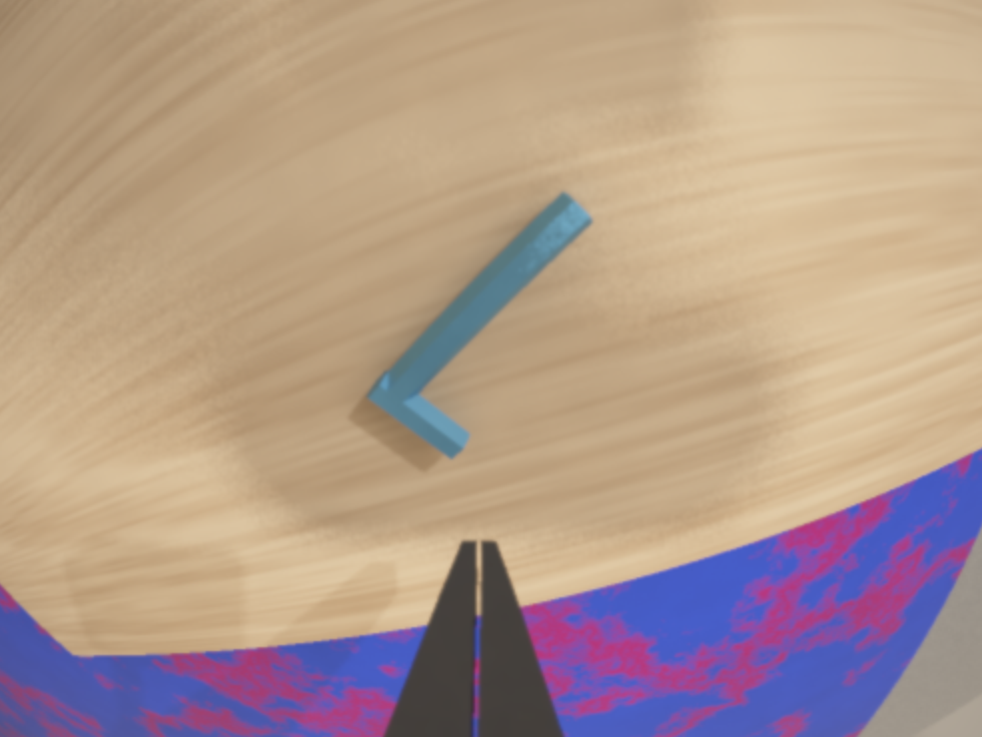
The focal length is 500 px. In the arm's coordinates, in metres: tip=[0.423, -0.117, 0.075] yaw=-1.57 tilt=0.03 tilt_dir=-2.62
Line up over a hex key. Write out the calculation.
Hex key: pixel (470, 320)
Spot straight below the gripper: (479, 480)
Gap right in the picture ≈ -0.002 m
Gap up in the picture ≈ 0.045 m
Picture right, in the arm's axes = (cos(yaw), sin(yaw)) = (cos(-1.57), sin(-1.57)) = (0.001, -1.000)
Picture up, in the arm's axes = (-sin(yaw), cos(yaw)) = (1.000, 0.001)
Move = gap right * picture right + gap up * picture up = -0.002 * (0.001, -1.000) + 0.045 * (1.000, 0.001) = (0.045, 0.002) m
Goal = tip + move = (0.423, -0.117) + (0.045, 0.002) = (0.468, -0.115) m
Distance to move = sqrt(0.045^2 + 0.002^2) = 0.045 m
Lined up before the move (within 0.02 m)? 0.045 >= 0.02, so no
